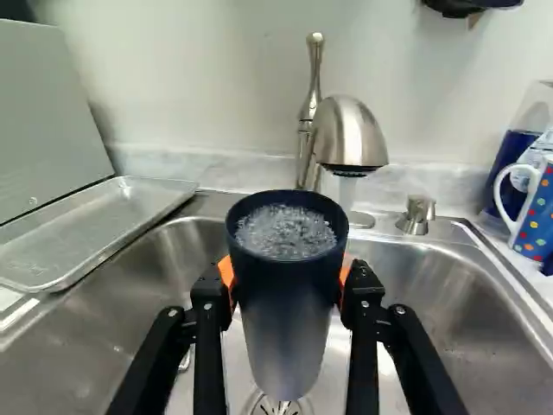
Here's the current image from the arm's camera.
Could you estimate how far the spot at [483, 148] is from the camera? Close to 38.8 centimetres.
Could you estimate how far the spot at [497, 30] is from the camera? Close to 30.3 centimetres.
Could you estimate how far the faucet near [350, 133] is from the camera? Close to 14.5 centimetres.
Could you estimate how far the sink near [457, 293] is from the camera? Close to 31.6 centimetres.
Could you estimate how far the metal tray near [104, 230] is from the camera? Close to 36.2 centimetres.
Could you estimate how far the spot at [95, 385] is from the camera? Close to 26.8 centimetres.
